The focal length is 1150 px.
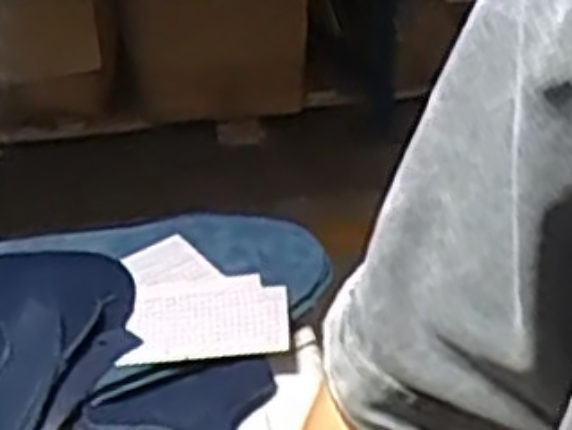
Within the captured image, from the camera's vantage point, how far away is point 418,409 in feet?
1.215

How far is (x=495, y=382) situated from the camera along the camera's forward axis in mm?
356

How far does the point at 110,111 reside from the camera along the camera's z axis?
268.4 cm

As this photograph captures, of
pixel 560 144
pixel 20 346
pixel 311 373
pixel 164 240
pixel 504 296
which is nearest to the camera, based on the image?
pixel 560 144

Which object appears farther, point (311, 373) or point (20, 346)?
point (311, 373)

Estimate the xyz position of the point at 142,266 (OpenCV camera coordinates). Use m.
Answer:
(-0.106, 0.038, 0.845)

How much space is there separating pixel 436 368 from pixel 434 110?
80mm

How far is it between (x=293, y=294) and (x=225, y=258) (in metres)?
0.063

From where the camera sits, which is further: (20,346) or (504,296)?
(20,346)

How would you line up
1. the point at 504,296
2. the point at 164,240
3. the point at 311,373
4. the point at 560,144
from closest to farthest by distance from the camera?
the point at 560,144 → the point at 504,296 → the point at 311,373 → the point at 164,240

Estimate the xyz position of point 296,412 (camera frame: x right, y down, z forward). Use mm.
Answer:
(7, 132, 771)

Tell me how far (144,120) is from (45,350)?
6.736 ft

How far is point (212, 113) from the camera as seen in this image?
268.1 centimetres

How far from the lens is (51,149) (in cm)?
277.6

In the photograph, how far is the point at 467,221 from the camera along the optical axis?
0.346 meters

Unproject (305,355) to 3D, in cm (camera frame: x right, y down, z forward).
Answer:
(1.3, 9.6, 78.7)

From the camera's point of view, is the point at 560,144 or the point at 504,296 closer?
the point at 560,144

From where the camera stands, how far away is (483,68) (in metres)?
0.338

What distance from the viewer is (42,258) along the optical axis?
0.842 metres

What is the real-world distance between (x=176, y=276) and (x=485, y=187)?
1.683 feet

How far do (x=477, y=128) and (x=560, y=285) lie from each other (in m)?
0.052

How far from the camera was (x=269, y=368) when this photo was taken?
0.750m

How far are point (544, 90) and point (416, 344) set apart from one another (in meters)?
0.098
